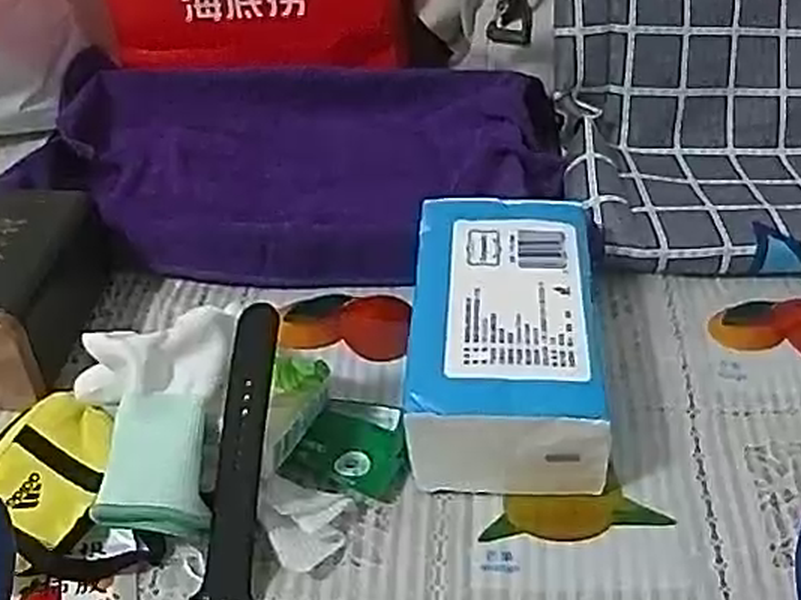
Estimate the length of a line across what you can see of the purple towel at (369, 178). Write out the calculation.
Actual size ~ 35.7 cm
Opposite edges: (23, 160), (560, 188)
Size in pixels = sqrt((560 - 23)**2 + (188 - 160)**2) = 538 px
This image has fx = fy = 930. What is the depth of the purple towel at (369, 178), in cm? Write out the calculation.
Distance = focal length * actual size / size in pixels = 930 * 35.7 / 538 = 61.7 cm
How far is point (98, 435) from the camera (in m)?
0.412
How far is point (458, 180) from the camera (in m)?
0.601
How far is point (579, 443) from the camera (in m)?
0.387
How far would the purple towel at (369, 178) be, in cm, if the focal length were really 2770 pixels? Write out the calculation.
Distance = focal length * actual size / size in pixels = 2770 * 35.7 / 538 = 183.8 cm
